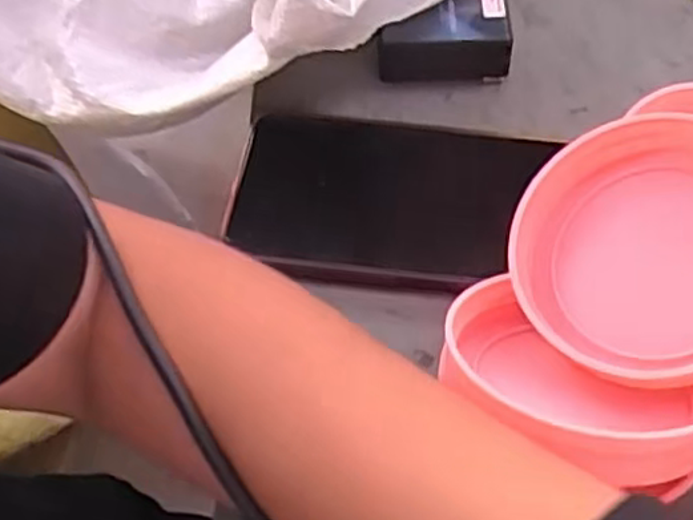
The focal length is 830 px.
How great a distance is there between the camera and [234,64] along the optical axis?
0.382 m

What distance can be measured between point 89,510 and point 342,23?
0.259 metres

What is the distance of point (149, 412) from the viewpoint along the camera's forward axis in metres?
0.274

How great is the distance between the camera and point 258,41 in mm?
377

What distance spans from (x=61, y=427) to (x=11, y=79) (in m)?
0.201

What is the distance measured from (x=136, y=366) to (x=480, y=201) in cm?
22.6

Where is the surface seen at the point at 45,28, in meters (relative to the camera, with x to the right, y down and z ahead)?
(-0.145, -0.113, 0.420)

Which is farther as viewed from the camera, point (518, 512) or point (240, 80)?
point (240, 80)

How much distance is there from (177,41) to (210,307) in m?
0.193

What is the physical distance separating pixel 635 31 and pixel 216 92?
0.209 m

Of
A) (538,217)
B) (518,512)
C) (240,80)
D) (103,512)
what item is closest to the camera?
(518,512)

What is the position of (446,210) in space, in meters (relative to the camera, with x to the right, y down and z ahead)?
(0.055, -0.027, 0.449)

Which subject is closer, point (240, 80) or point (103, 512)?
point (240, 80)

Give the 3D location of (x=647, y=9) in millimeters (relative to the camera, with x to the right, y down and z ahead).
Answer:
(155, -129, 409)

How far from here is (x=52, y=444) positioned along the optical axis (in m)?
0.502

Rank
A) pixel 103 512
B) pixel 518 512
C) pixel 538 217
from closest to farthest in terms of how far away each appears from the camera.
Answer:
pixel 518 512 → pixel 538 217 → pixel 103 512

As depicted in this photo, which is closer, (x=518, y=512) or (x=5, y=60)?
(x=518, y=512)

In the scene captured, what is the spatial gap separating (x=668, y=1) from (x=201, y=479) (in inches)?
12.84

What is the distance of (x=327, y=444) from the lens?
0.225 metres

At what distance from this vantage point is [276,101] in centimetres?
38.9

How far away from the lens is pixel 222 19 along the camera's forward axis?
1.319 ft

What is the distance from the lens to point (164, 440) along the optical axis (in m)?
0.277

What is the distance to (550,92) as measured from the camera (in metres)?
0.394
